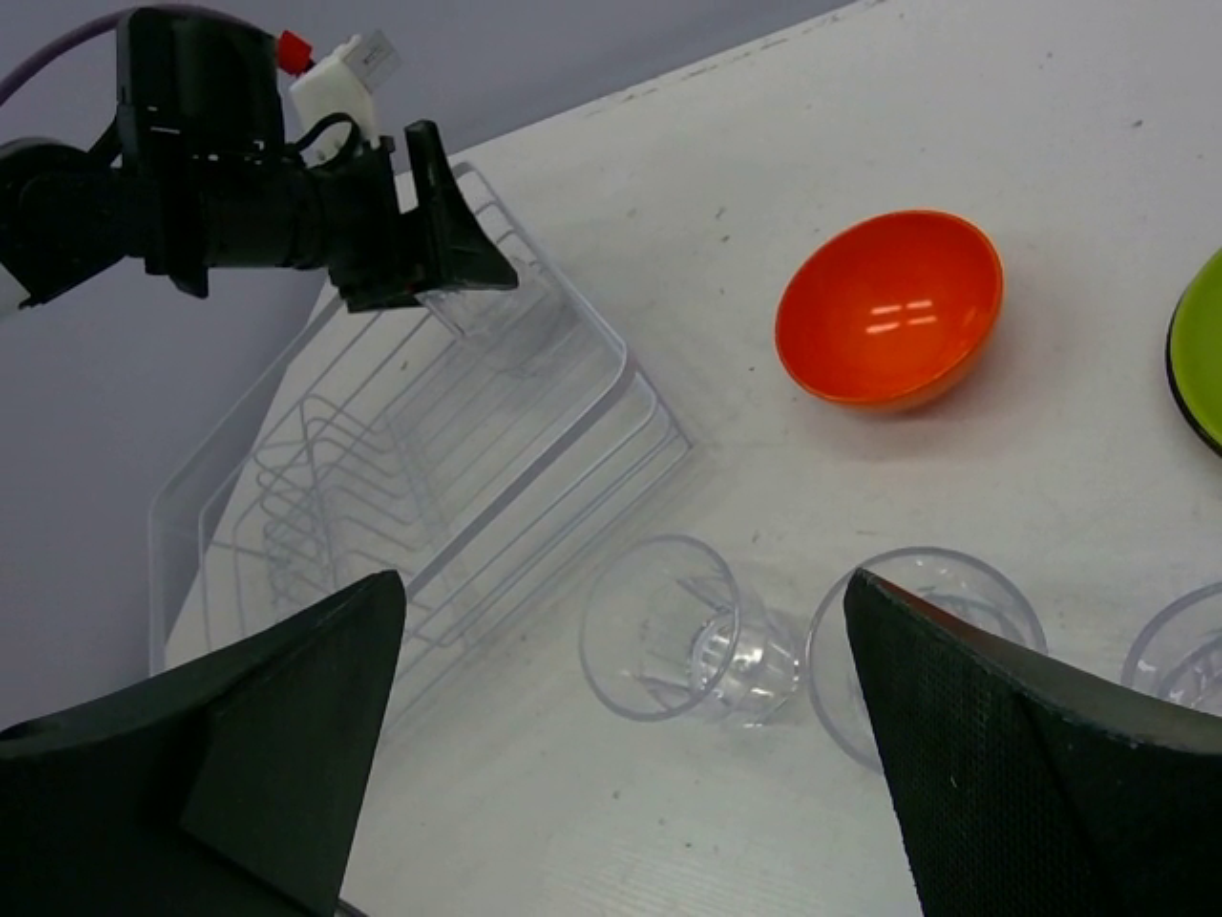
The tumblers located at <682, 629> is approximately 10 cm in width.
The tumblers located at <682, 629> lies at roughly 43 cm from the camera.
